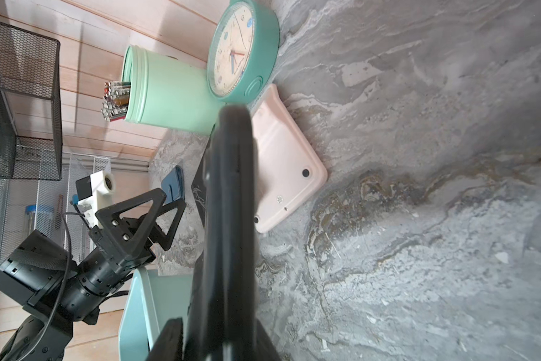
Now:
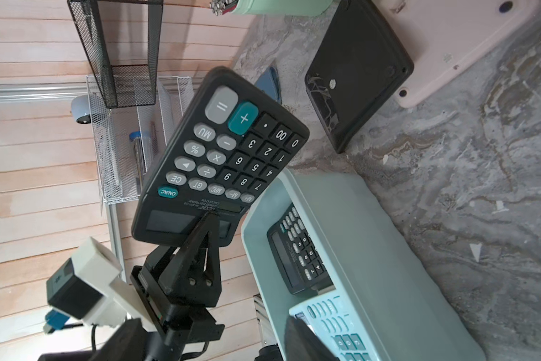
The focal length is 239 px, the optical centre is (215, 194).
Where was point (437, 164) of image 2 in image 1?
[284, 291]
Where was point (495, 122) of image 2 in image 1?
[314, 262]
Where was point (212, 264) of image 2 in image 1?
moved
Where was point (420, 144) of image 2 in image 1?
[272, 268]
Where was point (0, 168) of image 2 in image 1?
out of view
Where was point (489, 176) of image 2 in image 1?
[315, 313]
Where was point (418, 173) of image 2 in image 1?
[272, 296]
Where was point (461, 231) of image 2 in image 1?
out of view
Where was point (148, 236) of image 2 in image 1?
moved
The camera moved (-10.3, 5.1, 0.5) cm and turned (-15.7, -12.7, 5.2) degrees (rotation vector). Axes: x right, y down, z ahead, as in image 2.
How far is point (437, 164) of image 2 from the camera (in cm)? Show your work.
Same point in image 1: (284, 291)
Lens distortion: small, but non-square pixels can throw off triangulation
Depth by eye: about 27.1 cm
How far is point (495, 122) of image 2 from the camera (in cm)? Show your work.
Same point in image 1: (314, 262)
Lens distortion: small
Corrected for the turn = (314, 262) rotated by (15.7, 12.7, -5.2) degrees = (382, 186)
Disparity in x = 382 - 495 = -113 px
Pixels from centre = 382 - 215 = 167 px
Depth = (focal length * move right - pixels from centre * move ahead) / disparity = (239 * (-10.3) - 167 * 0.5) / (-113) = (-2461.7 - 83.5) / (-113) = -2545.2 / (-113) = 22.5 cm
